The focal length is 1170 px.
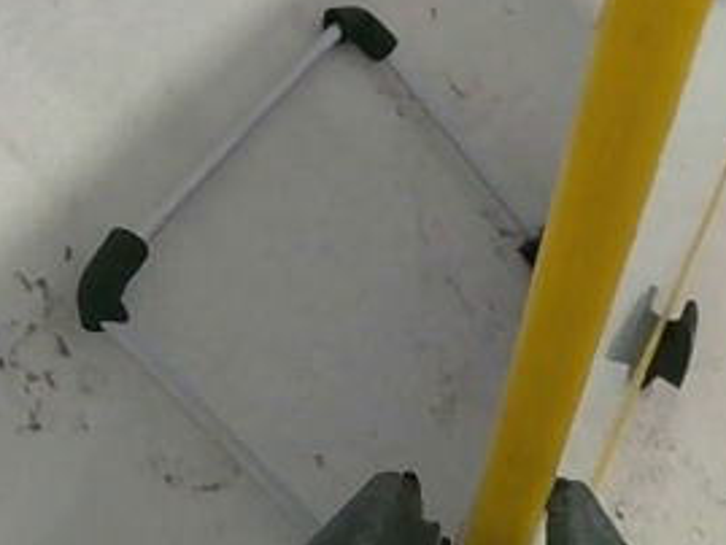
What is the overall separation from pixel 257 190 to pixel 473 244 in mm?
84

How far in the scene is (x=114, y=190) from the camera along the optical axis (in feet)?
1.010

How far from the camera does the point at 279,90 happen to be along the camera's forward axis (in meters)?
0.356

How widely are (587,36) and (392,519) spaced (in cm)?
38.7

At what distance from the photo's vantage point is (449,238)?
1.253 feet

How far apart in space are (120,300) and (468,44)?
183mm

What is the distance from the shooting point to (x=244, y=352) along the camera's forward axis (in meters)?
0.315

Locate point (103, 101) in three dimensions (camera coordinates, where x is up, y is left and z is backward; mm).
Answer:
(43, 65, -315)

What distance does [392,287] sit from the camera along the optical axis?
357mm

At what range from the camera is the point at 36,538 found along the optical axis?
0.262 meters

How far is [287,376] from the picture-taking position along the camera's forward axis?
321mm

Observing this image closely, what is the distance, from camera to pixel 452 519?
340 mm

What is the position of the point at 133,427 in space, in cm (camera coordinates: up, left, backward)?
(-3.8, 5.4, -28.7)

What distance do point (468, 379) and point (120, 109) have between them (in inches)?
5.10

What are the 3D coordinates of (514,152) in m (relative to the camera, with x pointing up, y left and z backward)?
(0.042, -0.055, -0.418)

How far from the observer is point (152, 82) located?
32.8 cm
